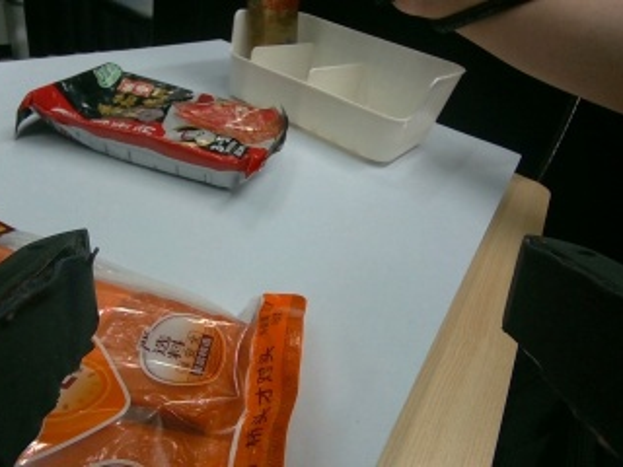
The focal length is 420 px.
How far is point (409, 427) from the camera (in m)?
0.212
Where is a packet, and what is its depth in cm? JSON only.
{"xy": [195, 135], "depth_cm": 31.8}
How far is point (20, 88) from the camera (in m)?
0.403
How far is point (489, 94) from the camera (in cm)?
59.0
